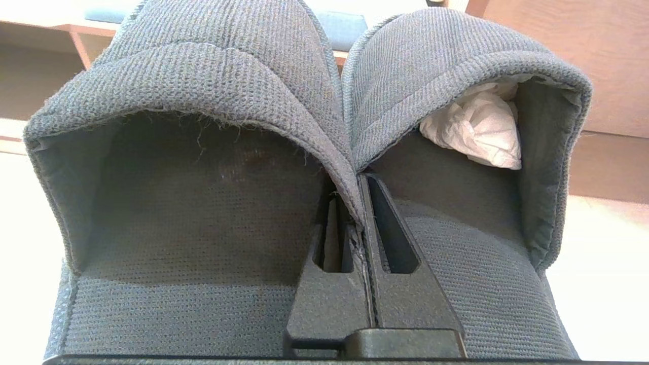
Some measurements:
distance from camera to the surface at column 19, row 298? A rough figure will do. Reply in plain English.
About 27 inches from the camera.

In this picture, how far from the camera is the surface at column 624, row 265? A rough figure will do. Reply in plain English.
The surface at column 624, row 265 sits about 33 inches away.

distance from camera to the surface at column 592, row 207? A rough figure will do. Reply in plain English.
Somewhere near 38 inches.

Is the surface at column 627, row 333 at less than 16 inches from the camera? Return a boolean.
false

depth from camera for the surface at column 647, row 181
A rough figure will do. Reply in plain English.
I'd say 41 inches.

